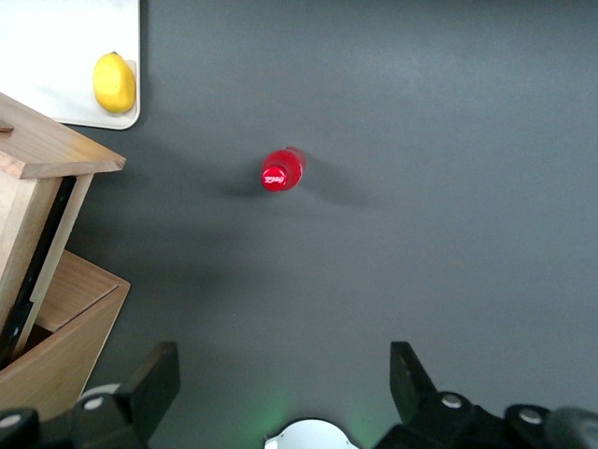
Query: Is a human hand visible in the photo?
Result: No, there is no human hand in view.
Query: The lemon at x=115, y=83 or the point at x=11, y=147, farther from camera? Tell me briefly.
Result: It's the lemon at x=115, y=83.
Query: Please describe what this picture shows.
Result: A red bottle stands on a dark grey surface, with a yellow lemon on a white tray and a wooden structure with an open compartment to the left, while black gripper parts appear along the bottom edge.
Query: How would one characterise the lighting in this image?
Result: The lighting is fairly soft, with diffuse shadows falling across the surface.
